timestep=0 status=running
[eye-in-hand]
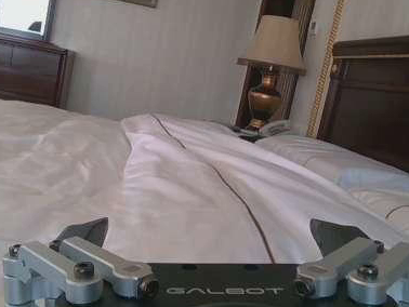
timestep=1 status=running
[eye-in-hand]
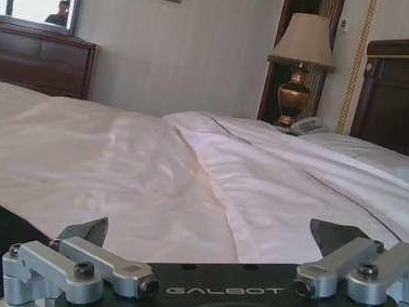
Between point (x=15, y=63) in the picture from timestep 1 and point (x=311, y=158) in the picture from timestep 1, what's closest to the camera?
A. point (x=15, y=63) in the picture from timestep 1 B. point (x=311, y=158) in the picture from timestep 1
B
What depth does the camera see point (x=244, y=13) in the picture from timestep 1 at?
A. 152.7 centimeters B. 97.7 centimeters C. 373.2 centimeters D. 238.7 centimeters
C
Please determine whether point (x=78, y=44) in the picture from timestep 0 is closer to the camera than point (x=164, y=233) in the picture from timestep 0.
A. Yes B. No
B
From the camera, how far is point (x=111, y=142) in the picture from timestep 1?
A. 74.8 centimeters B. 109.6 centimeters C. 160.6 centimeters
B
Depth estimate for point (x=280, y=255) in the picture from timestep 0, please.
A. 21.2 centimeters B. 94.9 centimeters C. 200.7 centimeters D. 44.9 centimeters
D
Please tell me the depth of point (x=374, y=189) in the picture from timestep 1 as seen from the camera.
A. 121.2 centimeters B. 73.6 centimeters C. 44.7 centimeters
B
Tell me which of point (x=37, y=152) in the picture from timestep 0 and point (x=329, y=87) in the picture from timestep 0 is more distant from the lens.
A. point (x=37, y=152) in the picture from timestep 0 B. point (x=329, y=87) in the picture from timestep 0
B
